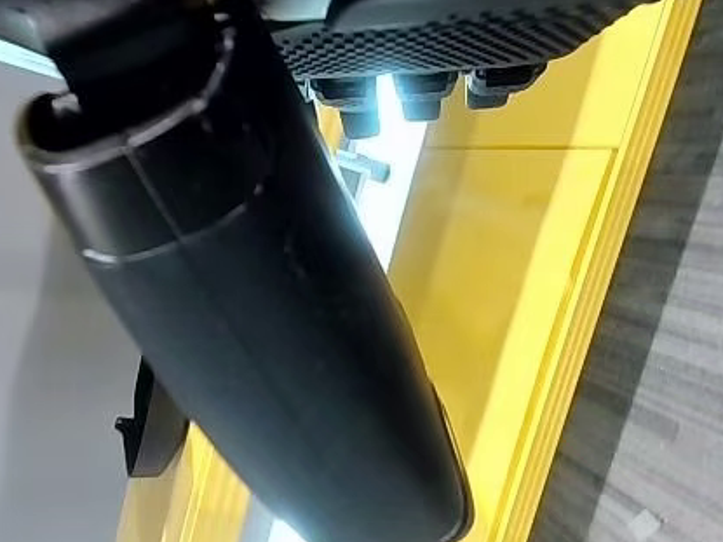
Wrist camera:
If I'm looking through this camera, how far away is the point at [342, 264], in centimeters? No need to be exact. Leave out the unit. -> 7
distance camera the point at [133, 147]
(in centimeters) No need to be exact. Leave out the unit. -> 5
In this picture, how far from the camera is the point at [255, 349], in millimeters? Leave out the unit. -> 68
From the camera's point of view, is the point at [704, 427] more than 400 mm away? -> Yes
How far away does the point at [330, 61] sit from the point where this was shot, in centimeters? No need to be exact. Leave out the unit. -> 8
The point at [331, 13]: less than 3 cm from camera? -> No
